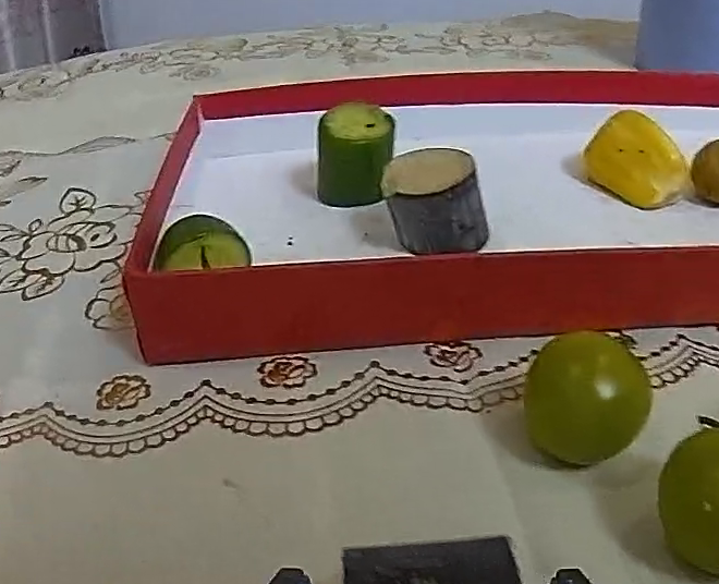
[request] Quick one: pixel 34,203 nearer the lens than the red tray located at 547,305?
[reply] no
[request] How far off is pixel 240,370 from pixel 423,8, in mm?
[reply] 1047 mm
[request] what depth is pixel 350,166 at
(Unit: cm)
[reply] 34.0 cm
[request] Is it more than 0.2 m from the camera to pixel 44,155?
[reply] yes
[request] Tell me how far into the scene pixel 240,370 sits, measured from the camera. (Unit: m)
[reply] 0.258 m
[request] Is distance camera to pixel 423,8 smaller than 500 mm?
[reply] no
